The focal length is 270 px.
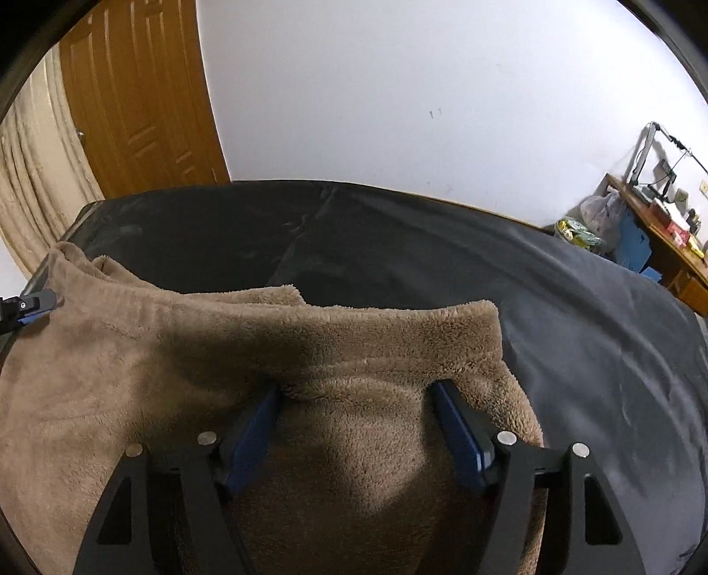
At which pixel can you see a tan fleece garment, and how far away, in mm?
(177, 363), 104 mm

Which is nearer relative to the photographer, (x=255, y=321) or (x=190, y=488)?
(x=190, y=488)

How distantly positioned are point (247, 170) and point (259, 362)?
6.126 ft

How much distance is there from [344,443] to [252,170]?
6.158ft

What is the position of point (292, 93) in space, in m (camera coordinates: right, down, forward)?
(-0.342, -1.139, 1.090)

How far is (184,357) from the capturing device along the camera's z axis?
0.105 m

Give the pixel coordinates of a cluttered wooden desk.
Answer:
(664, 230)

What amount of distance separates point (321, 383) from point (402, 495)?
0.174ft

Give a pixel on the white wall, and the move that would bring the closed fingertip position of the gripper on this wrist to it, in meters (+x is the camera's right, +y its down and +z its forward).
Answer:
(421, 89), offset (0.292, -1.043, 0.803)

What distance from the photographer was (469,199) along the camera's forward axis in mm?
1320

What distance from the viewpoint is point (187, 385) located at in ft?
0.333

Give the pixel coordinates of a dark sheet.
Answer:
(398, 248)

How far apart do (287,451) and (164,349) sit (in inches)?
2.91

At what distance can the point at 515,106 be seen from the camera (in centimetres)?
83.0

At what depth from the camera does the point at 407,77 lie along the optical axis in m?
0.899

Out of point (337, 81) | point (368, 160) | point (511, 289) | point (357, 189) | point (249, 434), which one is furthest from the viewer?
point (368, 160)

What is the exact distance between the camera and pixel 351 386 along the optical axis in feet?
0.335

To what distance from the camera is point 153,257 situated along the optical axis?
17.1 centimetres

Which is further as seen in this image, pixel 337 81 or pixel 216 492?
pixel 337 81

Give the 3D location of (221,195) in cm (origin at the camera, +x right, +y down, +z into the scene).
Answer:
(-12.7, -10.6, 21.9)

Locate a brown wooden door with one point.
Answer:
(133, 102)

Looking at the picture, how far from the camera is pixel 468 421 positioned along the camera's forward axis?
0.079 metres
